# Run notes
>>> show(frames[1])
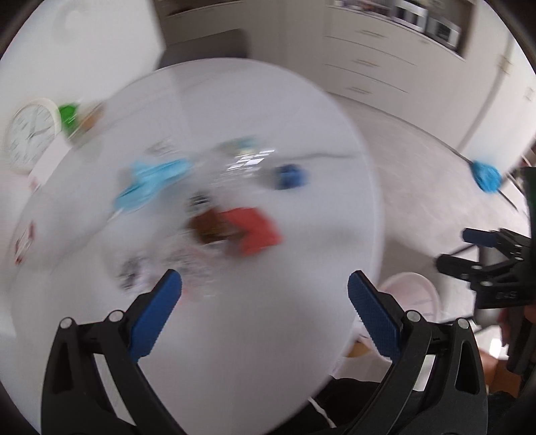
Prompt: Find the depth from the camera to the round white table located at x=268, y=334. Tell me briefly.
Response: Roughly 22.3 centimetres.

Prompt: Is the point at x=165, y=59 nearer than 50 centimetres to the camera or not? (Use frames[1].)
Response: no

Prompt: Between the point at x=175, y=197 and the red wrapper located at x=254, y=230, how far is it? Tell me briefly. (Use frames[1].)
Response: About 15.9 centimetres.

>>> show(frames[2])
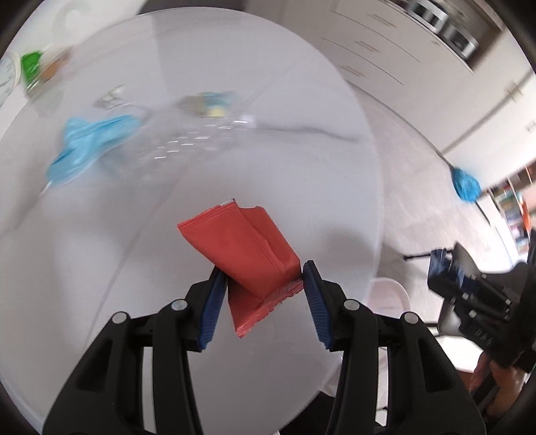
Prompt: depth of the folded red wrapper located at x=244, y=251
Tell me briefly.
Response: Estimated at 10.1 centimetres.

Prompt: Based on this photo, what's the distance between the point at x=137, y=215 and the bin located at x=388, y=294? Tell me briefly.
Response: My estimate is 63.3 centimetres.

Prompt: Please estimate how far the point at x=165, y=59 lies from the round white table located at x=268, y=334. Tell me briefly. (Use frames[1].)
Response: roughly 114.6 centimetres

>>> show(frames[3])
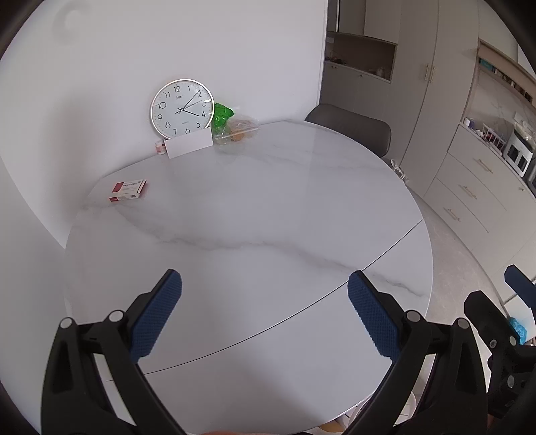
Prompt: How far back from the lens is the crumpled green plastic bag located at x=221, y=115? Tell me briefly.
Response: Approximately 77.3 centimetres.

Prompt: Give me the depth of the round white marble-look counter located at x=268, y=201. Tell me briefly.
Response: 58.4 centimetres, roughly.

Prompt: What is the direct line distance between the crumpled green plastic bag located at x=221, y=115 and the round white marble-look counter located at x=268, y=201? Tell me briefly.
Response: Around 46.2 centimetres.

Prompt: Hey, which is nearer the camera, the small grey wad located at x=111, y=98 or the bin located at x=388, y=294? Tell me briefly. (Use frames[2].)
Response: Should be the small grey wad.

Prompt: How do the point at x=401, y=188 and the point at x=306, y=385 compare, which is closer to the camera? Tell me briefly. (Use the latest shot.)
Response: The point at x=306, y=385 is nearer the lens.

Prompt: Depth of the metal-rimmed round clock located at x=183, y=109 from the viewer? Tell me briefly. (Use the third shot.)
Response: Roughly 67.9 centimetres.

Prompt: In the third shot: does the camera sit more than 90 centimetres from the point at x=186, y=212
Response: no

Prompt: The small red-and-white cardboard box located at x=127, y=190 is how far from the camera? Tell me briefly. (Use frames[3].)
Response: Estimated at 59.8 centimetres.

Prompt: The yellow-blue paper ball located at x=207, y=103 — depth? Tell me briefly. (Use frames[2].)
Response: Its depth is about 24.3 centimetres.

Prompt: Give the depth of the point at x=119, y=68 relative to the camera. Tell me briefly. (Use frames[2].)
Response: It's 25.5 centimetres away.

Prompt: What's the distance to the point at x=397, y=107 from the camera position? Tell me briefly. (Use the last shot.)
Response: That's 148.8 centimetres.

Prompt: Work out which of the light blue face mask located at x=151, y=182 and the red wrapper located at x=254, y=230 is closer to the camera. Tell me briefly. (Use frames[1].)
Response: The red wrapper is in front.

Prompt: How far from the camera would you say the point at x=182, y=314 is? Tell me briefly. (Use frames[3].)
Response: It's 37.0 centimetres away.

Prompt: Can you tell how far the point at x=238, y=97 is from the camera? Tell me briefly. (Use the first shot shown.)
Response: Maybe 45.4 centimetres.

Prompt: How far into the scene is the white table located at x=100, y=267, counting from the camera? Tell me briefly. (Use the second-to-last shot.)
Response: Close to 16.3 centimetres.

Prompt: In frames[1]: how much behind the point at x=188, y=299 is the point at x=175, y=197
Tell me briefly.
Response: Depth difference is 7.5 centimetres.

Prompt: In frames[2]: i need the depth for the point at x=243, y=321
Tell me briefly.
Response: I'd say 9.8 centimetres.

